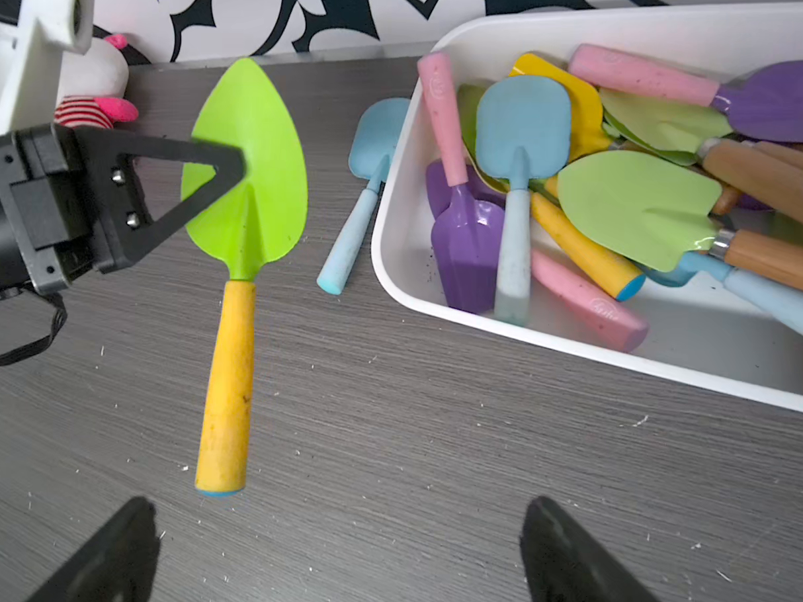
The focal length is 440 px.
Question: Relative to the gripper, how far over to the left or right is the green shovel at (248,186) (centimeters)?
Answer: Maybe 5.6 cm left.

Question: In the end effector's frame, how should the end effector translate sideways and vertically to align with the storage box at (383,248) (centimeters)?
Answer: The gripper should go 2.6 cm right and 5.8 cm down.

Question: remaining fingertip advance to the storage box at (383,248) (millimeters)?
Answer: Roughly 255 mm ahead of the tips.

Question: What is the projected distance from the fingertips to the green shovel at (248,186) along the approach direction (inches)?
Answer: It's 6.8 in.

